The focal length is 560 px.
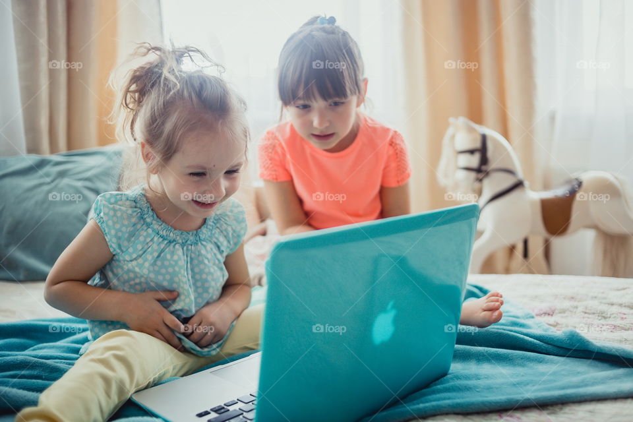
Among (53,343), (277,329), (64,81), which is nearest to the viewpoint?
(277,329)

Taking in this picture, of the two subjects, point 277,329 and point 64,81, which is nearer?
point 277,329

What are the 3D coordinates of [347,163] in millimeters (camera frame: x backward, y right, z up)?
(-1542, 85, 130)

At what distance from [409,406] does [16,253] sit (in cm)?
116

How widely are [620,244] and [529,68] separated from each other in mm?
748

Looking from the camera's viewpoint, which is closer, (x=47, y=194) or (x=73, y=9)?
(x=47, y=194)

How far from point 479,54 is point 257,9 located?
919mm

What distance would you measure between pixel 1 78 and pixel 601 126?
7.16ft

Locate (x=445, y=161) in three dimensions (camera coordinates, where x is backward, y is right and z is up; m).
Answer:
(-2.06, 0.48, 0.18)

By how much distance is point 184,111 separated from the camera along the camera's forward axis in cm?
95

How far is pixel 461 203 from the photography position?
7.55 ft

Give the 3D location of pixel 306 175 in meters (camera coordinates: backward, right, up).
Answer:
(-1.56, -0.03, 0.10)

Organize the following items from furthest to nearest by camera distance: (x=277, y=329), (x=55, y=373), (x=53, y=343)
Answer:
(x=53, y=343) → (x=55, y=373) → (x=277, y=329)

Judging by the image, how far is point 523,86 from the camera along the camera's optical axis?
221 centimetres

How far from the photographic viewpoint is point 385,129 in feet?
5.13

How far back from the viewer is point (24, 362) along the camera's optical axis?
2.97ft

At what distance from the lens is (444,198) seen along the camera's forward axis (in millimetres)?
2355

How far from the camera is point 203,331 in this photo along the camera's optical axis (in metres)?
1.00

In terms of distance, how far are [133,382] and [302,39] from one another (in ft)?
2.84

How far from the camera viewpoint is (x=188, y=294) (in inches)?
39.8

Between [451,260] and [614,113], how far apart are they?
5.56ft

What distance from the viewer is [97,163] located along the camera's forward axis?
1.69 meters
